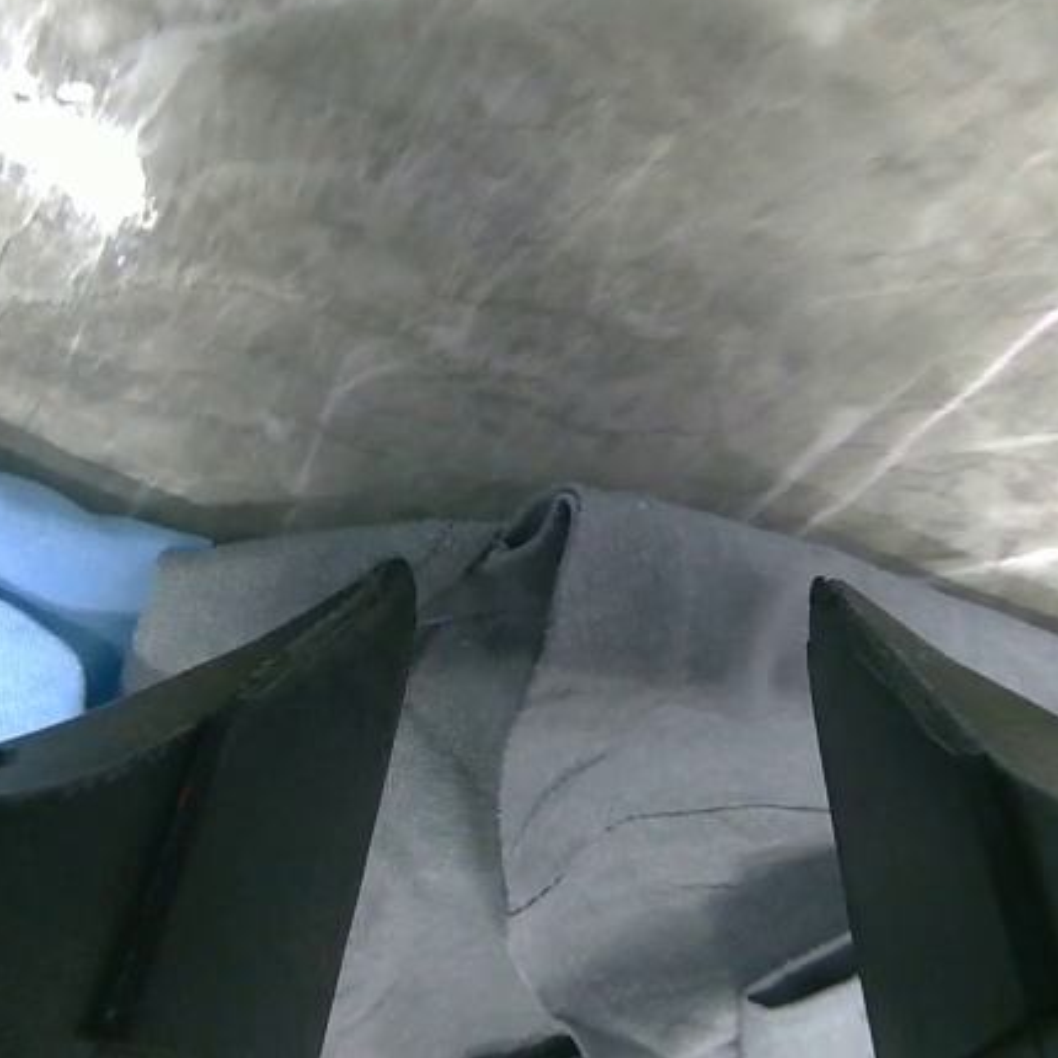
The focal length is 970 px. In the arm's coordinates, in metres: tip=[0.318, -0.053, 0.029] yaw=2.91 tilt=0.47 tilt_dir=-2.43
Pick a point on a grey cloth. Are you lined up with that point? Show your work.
Grey cloth: pixel (604, 855)
Spot straight below the gripper: (594, 562)
Error right in the picture ≈ 0.000 m
Error up in the picture ≈ -0.071 m
Picture right, in the arm's axes = (cos(yaw), sin(yaw)) = (cos(2.91), sin(2.91)) = (-0.973, 0.230)
Picture up, in the arm's axes = (-sin(yaw), cos(yaw)) = (-0.230, -0.973)
Move = error right × picture right + error up × picture up = 0.000 × (-0.973, 0.230) + (-0.071) × (-0.230, -0.973) = (0.016, 0.069) m
New position = tip + move = (0.318, -0.053) + (0.016, 0.069) = (0.334, 0.016) m
Length of the move = √(0.016² + 0.069²) = 0.071 m
Lined up (within 0.02 m)? 0.071 ≥ 0.02, so no
